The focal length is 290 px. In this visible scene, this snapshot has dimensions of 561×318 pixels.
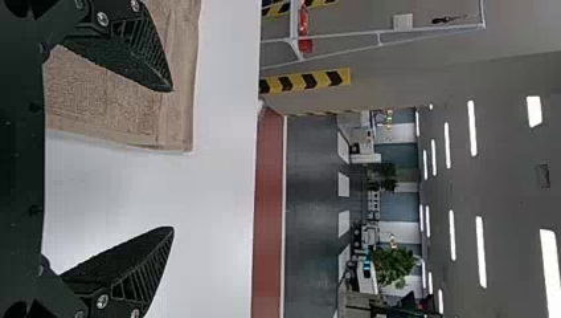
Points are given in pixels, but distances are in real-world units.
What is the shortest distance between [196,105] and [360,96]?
7.232 feet

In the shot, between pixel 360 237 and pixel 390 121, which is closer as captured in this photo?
pixel 360 237

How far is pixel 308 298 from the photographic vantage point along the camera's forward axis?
3883mm

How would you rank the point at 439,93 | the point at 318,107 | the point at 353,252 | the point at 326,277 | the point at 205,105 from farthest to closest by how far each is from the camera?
the point at 353,252 → the point at 326,277 → the point at 318,107 → the point at 439,93 → the point at 205,105

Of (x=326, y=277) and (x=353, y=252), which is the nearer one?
(x=326, y=277)

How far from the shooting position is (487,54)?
176.3 cm

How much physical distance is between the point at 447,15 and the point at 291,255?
105.09 inches

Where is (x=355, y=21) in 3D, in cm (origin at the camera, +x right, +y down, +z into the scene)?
(51.5, -99.3, 208.9)

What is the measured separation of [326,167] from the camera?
208.24 inches

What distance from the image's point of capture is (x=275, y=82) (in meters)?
2.248

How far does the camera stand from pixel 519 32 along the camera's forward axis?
1.720 m

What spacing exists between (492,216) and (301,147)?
3.581 m

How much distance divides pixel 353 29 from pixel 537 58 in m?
1.140

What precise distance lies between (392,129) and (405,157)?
50.62 inches

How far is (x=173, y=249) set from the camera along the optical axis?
304 millimetres

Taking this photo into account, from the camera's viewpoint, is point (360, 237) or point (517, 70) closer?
point (517, 70)

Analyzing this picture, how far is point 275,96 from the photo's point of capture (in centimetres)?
242.7

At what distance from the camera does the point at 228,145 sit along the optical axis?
0.413 meters

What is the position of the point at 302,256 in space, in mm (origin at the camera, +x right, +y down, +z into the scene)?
(225, 1266, 3688)

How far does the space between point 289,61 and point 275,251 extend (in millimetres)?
1757

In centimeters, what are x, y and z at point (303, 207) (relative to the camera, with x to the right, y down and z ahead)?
(24.9, 65.4, 380.3)

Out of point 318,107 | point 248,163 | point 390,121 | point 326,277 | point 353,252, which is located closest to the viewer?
point 248,163

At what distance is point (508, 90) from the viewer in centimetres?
219.1
